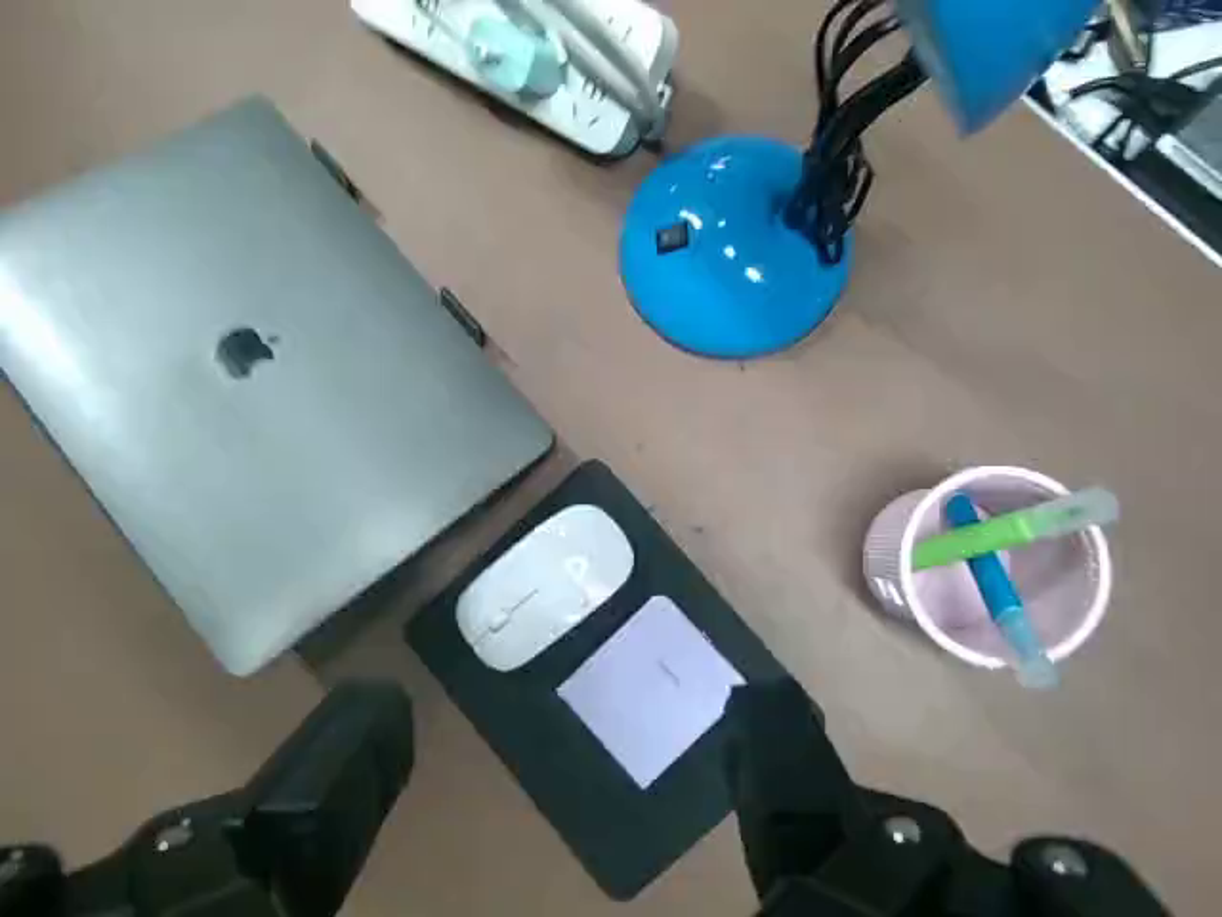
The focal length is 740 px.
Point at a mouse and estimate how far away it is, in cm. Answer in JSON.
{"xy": [545, 581], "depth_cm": 42.2}
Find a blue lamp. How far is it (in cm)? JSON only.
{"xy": [737, 239], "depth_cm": 44.0}
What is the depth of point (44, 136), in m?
0.52
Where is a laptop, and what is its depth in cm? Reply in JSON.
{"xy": [268, 440], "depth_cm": 40.7}
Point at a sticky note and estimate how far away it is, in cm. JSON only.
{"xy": [648, 684], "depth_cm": 43.2}
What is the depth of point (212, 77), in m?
0.51
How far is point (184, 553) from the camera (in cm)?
38.1
